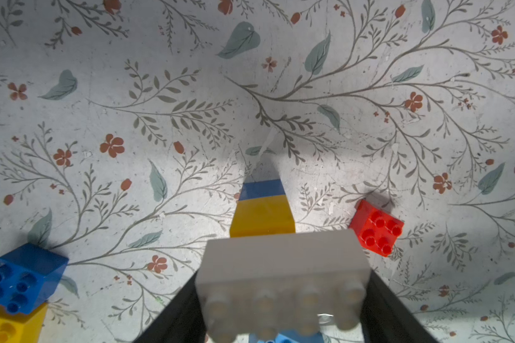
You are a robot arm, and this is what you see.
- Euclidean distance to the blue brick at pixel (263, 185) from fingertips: 0.08 m.
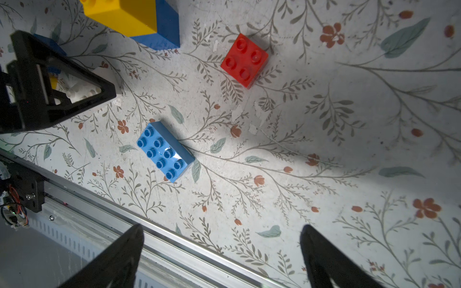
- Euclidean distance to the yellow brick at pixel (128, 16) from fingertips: 0.15 m.
